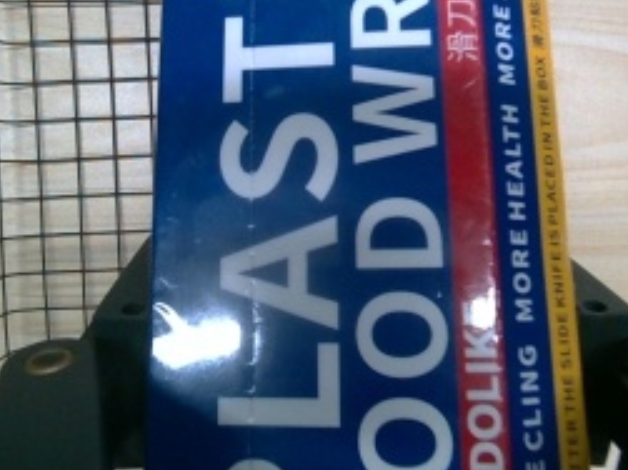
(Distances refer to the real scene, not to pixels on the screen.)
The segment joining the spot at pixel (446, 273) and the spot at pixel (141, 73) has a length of 15 cm.
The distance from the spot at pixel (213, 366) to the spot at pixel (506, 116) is 5 cm.
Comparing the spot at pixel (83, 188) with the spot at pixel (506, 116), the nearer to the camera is the spot at pixel (506, 116).
